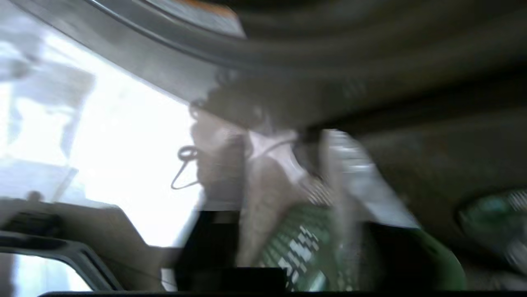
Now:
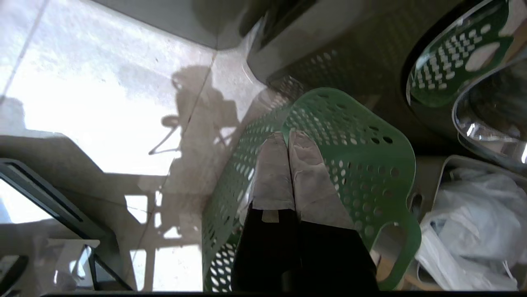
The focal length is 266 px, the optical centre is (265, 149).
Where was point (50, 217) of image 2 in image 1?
out of view
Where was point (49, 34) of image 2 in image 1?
[123, 116]
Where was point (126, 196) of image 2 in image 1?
[162, 270]
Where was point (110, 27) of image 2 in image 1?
[174, 111]
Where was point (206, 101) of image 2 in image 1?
[250, 182]
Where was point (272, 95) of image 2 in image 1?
[312, 179]
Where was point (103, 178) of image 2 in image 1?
[145, 251]
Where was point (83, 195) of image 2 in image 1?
[124, 267]
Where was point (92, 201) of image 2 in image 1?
[131, 274]
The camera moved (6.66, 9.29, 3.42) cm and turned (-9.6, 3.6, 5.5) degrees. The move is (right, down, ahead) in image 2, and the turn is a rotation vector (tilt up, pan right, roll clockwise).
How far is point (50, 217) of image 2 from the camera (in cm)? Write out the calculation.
Same point in image 1: out of view, so can't triangulate
Depth ~ 35.0 cm
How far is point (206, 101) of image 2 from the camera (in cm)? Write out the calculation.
Same point in image 1: (250, 182)
Lens distortion: small
Without the rotation = (250, 182) rotated by (9.6, -3.6, -5.5) degrees = (234, 139)
Parallax in y = 139 - 101 = 38 px
Pixels from centre = 139 - 149 = -10 px
Depth = (focal length * move down - pixels from centre * move ahead) / parallax = (266 * 9.29 - (-10) * 3.42) / 38 = (2471.14 - (-34.2)) / 38 = 2505.34 / 38 = 65.9 cm
